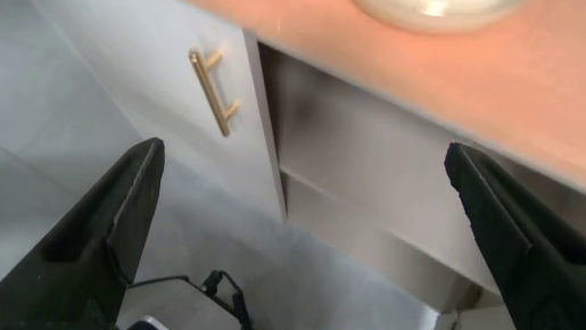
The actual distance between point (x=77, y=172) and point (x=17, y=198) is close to 126 millimeters.
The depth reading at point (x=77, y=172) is 801 millimeters.
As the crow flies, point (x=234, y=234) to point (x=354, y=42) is 621 millimeters.
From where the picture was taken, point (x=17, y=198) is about 705 millimeters away.
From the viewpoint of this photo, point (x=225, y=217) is 817 millimeters away.
